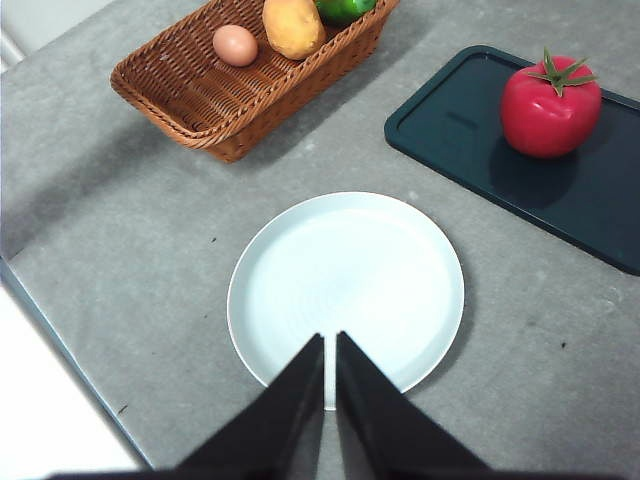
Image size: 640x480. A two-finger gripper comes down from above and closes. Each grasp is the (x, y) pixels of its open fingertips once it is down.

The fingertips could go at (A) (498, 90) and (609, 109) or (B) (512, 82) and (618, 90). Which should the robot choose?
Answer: A

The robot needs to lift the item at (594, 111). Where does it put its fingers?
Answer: [[492, 103], [607, 120]]

